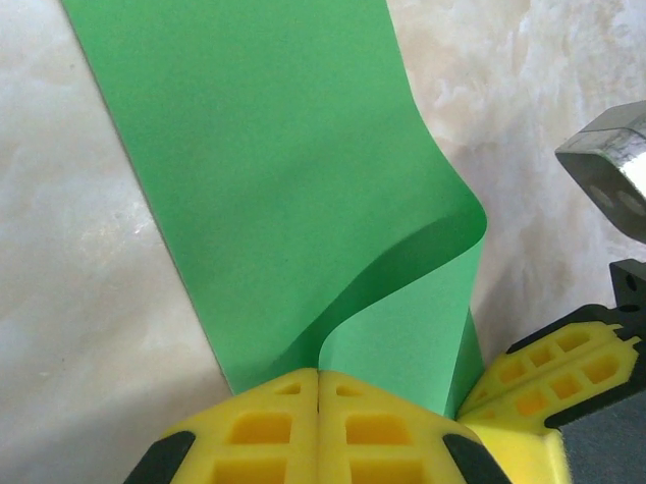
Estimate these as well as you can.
1. I'd like to know which is nearer the camera: the point at (354, 24) or the point at (547, 156).
Options: the point at (547, 156) | the point at (354, 24)
the point at (354, 24)
2. distance the point at (547, 156) and the point at (137, 111)
Options: 39.2cm | 20.6cm | 74.7cm | 10.8cm
20.6cm
3. How much distance separates the camera from the point at (575, 386)?
Options: 58.9cm | 12.5cm | 27.2cm
12.5cm
4. What depth would a depth sensor at the camera report for the point at (455, 226)?
Options: 14.2cm | 7.8cm
14.2cm
5. At what distance from the camera does the point at (137, 111) appear?
Options: 51.2cm | 8.0cm | 27.6cm | 14.9cm
8.0cm
6. What's the depth of the point at (157, 431) in this frame?
Options: 2.0cm | 1.0cm | 8.1cm | 4.0cm
8.1cm
7. I want to know how far the point at (261, 186) is from the camera.
Options: 1.4cm | 9.8cm | 2.6cm | 5.1cm
9.8cm
8. how far away is the point at (455, 226) from the point at (261, 186)
Options: 7.7cm | 2.0cm | 3.9cm | 1.0cm
7.7cm
